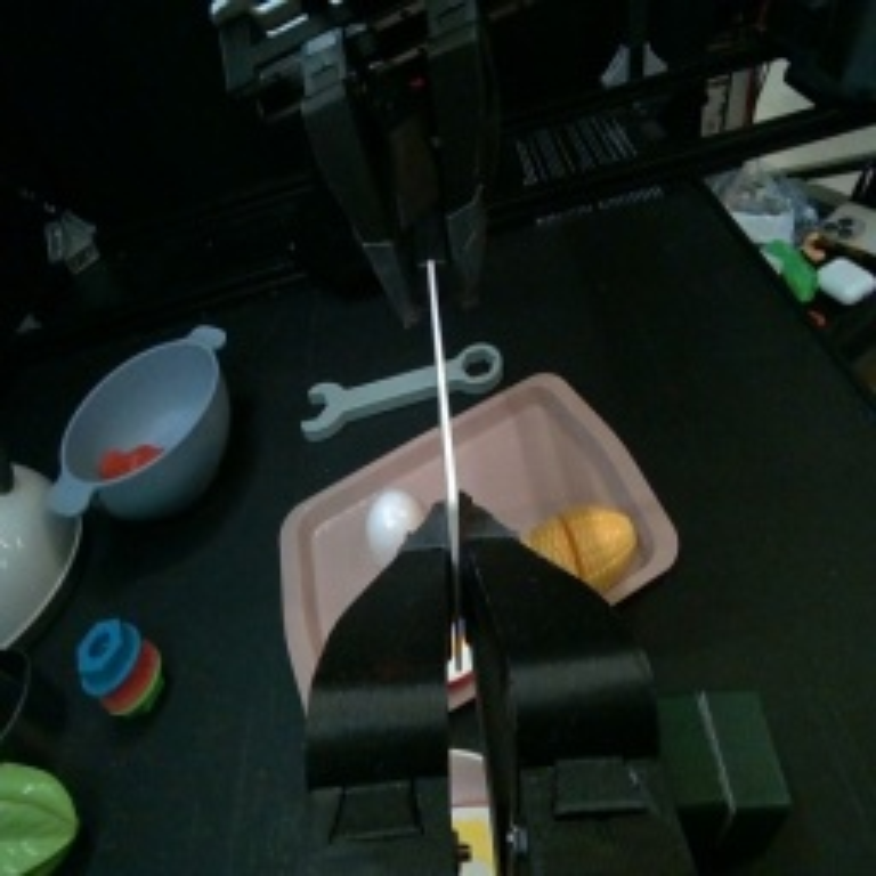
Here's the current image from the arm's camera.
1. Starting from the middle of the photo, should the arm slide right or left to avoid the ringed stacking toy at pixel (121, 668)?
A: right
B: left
A
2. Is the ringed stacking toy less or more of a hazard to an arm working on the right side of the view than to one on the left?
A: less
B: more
A
